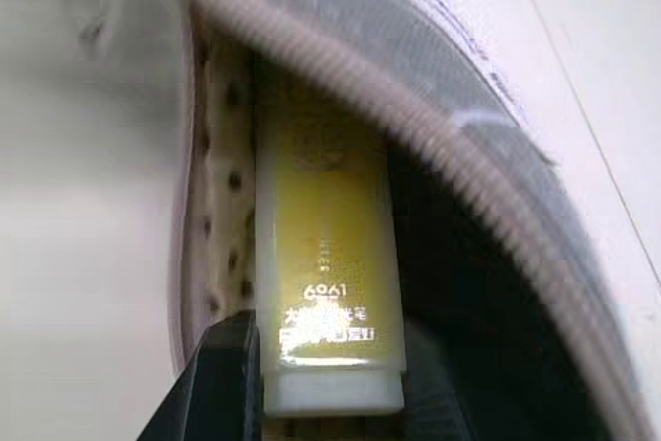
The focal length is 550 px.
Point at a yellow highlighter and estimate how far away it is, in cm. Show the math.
Location: (325, 228)
Endpoints: (256, 245), (394, 235)
Span in the image = √((394 − 256)² + (245 − 235)²) = 138 px
True span ≈ 2.3 cm
Depth = focal length × true span / span in the image = 550 × 2.3 / 138 = 9.2 cm
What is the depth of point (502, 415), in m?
0.07
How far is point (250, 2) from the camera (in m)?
0.07
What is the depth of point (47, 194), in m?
0.14
